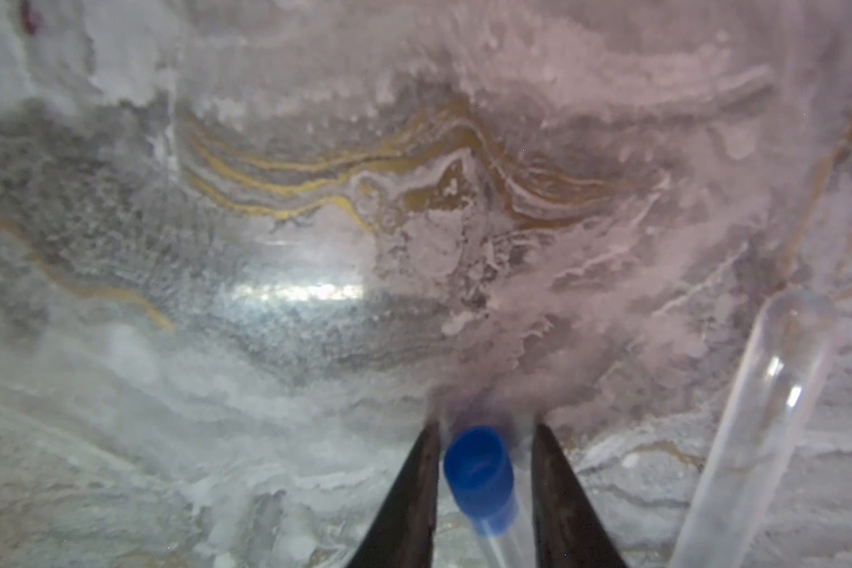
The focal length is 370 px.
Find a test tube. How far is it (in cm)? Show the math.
Pixel: (479, 471)
Opposite edges: (464, 514), (516, 497)
Span in pixels = sqrt((516 - 464)^2 + (514 - 497)^2) = 55 px
Real span: about 1.3 cm
Depth = focal length * real span / span in pixels = 370 * 1.3 / 55 = 8.7 cm
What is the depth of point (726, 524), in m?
0.114
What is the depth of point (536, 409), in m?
0.093
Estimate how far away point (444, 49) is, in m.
0.061
